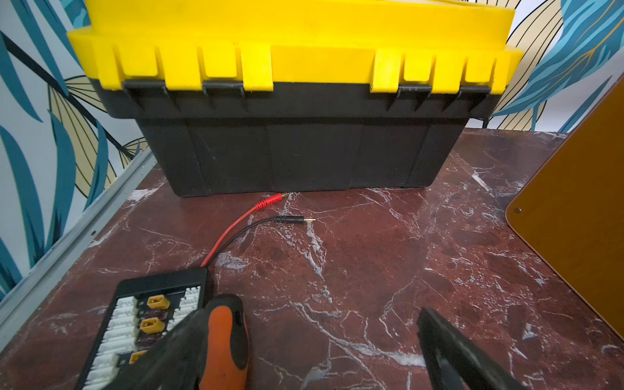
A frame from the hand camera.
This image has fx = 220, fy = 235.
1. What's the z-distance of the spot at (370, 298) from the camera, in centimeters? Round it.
19 centimeters
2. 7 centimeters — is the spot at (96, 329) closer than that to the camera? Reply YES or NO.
NO
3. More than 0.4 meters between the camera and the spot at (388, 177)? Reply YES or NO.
NO
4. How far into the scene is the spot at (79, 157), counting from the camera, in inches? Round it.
12 inches
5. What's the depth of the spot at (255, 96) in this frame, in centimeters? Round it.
18 centimeters
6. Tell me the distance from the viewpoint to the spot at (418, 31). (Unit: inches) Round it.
7 inches
